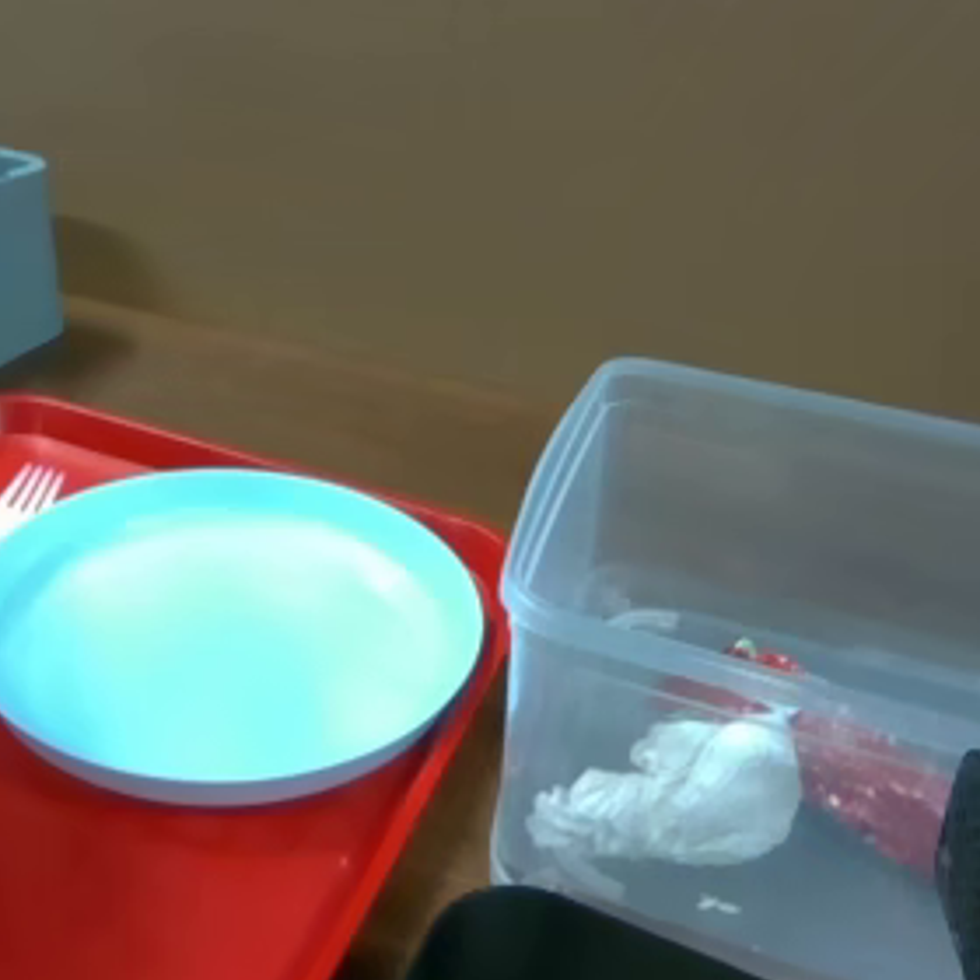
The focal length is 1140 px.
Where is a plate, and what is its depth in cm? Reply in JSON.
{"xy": [215, 621], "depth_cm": 42.1}
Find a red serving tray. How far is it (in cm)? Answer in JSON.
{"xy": [61, 897], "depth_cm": 30.8}
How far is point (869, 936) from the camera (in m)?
0.28
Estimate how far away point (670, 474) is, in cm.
43.2
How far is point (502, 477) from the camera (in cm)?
55.1
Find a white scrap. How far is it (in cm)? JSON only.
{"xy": [698, 810], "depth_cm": 28.0}
